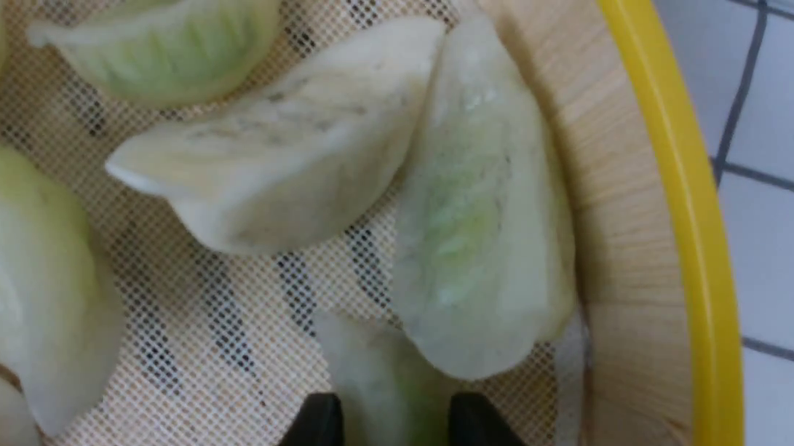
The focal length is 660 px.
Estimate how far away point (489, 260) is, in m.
0.103
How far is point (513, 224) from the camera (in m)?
0.102
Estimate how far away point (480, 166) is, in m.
0.105
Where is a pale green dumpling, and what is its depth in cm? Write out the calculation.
Position in the image: (165, 52)
Endpoints: (62, 53), (266, 53)
Span in the image = 266 - 62 = 204 px
Real span: about 3.2 cm
Distance from the camera = focal length * real span / span in the image = 660 * 3.2 / 204 = 10.4 cm
